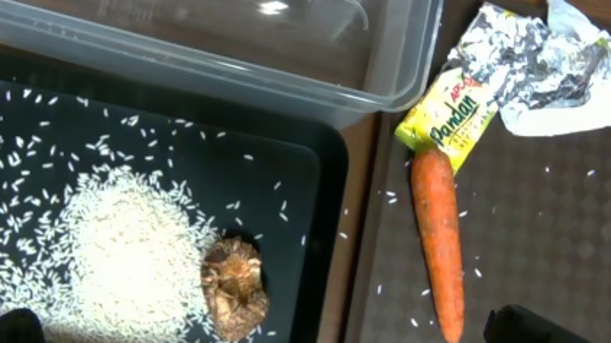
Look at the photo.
pixel (403, 235) → pixel (461, 187) length (meters):
0.06
camera-to-pixel (385, 71) distance (meters):
0.31
depth to pixel (233, 132) (meters):
0.34
direct distance pixel (494, 340)–pixel (513, 6) (meters):
0.36
range to pixel (472, 89) (meters):
0.35
